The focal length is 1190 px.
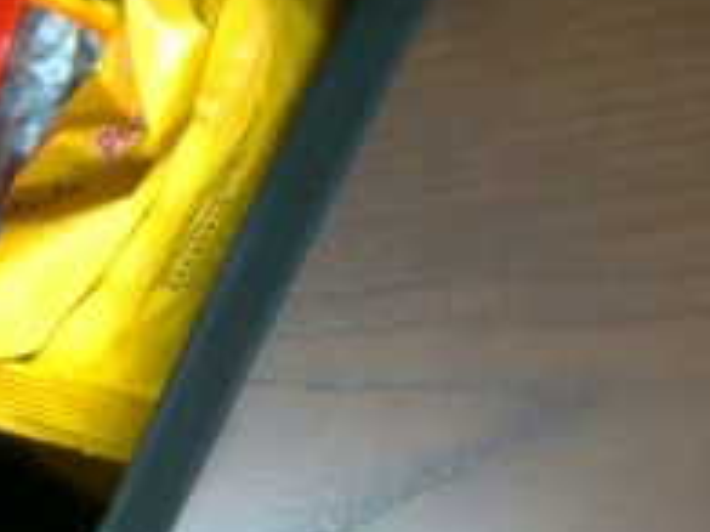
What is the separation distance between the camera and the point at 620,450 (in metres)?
0.267

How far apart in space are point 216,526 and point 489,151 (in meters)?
0.108

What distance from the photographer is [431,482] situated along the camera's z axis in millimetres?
271

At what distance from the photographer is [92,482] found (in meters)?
0.270

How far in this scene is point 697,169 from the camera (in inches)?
10.25

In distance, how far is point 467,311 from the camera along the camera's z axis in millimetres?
267

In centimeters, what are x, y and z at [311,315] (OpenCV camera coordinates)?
(-1.0, 1.1, 27.0)

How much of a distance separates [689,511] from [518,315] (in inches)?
2.33

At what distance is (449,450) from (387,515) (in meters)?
0.021

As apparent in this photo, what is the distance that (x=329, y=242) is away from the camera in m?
0.269

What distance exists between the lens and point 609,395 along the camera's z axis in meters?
0.266

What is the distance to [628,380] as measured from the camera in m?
0.266

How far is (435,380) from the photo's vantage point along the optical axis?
0.883 ft

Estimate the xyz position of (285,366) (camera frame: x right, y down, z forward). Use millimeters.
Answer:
(-16, 23, 272)

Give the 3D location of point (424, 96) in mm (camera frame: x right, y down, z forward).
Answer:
(15, -37, 264)

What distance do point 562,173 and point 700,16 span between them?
43 millimetres
